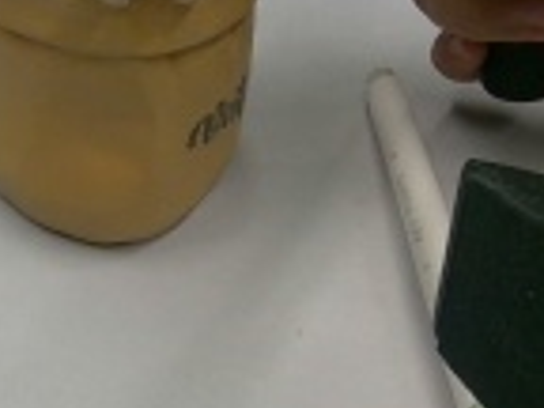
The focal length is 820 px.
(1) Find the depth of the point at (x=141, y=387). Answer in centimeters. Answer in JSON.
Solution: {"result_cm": 19.6}
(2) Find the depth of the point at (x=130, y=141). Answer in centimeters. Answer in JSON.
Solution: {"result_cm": 20.7}
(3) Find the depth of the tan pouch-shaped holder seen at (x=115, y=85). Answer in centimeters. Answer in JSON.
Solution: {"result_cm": 19.7}
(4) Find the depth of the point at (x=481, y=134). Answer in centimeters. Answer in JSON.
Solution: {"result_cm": 29.7}
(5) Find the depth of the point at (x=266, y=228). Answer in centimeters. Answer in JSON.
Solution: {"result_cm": 24.5}
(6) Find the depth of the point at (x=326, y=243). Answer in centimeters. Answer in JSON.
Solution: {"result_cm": 24.4}
